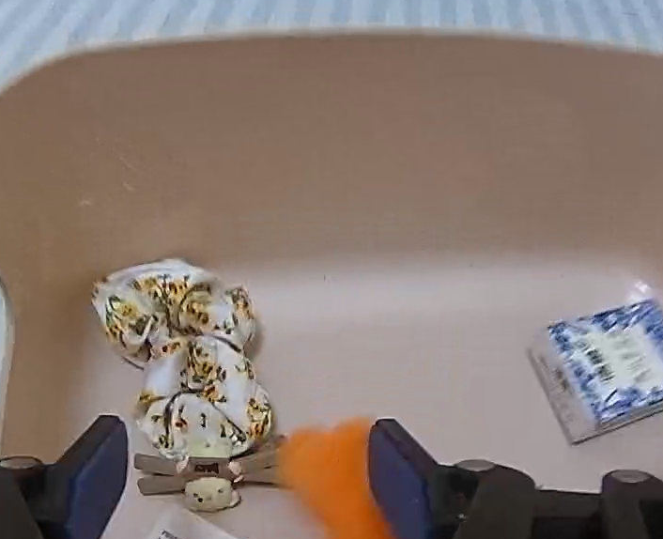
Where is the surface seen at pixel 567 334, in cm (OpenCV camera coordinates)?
(9.5, 2.6, 27.1)

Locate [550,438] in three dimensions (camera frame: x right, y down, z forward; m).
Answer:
(0.088, 0.066, 0.265)

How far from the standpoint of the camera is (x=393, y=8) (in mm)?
446

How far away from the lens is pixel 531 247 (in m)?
0.302

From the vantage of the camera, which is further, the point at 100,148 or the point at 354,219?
the point at 354,219

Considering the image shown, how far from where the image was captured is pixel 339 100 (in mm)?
235

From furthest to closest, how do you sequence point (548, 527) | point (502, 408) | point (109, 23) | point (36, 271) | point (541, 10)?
point (541, 10)
point (109, 23)
point (502, 408)
point (36, 271)
point (548, 527)

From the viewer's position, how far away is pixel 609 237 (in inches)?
11.93

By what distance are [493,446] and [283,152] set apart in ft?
0.446

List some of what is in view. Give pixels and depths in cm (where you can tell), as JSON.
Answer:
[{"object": "beige plastic bin", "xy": [211, 120], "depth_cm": 23.2}, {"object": "orange cloth", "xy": [347, 524]}, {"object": "floral scrunchie", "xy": [188, 346], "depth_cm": 24.5}, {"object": "blue patterned packet", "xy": [615, 369], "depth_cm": 26.2}, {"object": "small hair clip", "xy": [207, 472], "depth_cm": 23.0}]

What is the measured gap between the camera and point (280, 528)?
0.750 ft

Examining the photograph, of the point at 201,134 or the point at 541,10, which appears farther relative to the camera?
the point at 541,10

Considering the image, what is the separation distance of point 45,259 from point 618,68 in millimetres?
219

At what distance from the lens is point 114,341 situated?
253 mm

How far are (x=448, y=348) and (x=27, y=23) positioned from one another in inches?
12.06

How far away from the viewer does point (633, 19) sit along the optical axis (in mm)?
476

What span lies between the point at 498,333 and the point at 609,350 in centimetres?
4.9

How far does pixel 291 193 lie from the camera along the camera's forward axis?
0.858ft
